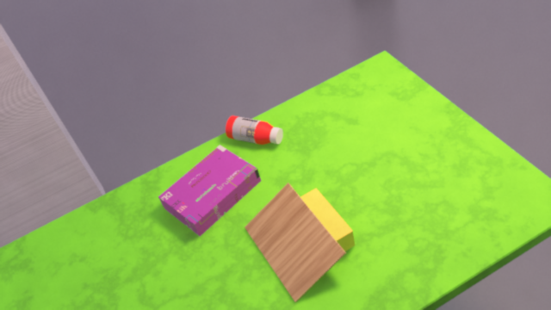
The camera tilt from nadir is 44°.
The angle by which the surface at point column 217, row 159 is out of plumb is 90°.
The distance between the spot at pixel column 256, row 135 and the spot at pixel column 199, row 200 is 17.4 cm.
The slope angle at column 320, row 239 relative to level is 26°.
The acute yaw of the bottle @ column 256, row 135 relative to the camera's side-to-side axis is 24°.
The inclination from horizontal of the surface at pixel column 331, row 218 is 0°.
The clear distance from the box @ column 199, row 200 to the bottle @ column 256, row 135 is 3.8 cm.
